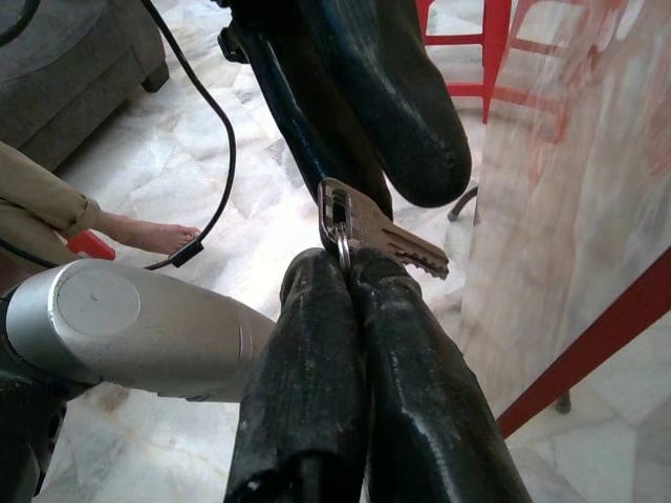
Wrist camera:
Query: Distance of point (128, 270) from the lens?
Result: That's 28.0 cm.
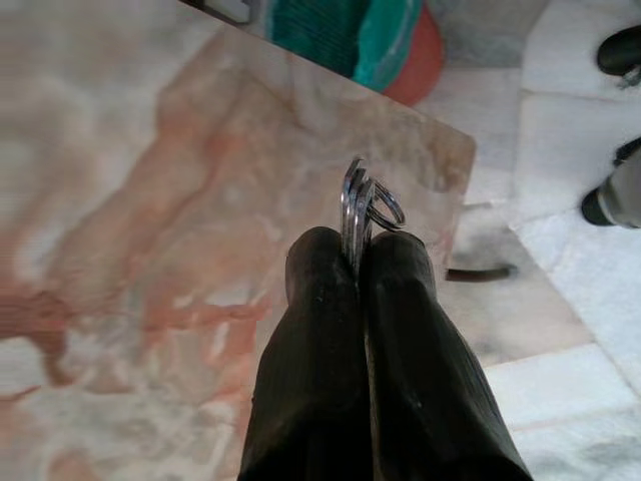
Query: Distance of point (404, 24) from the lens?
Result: That's 54.3 cm.
